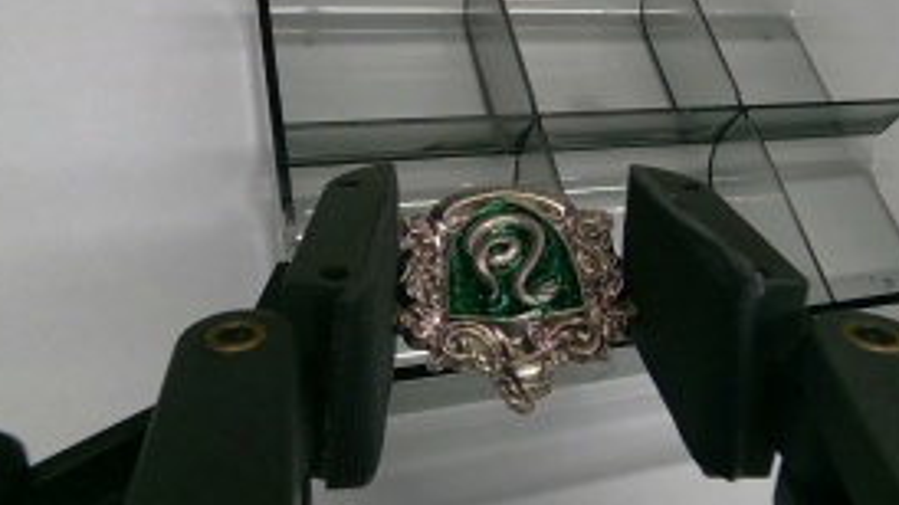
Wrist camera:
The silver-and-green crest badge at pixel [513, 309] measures 3 cm across.
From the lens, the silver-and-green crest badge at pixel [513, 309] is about 10 cm away.
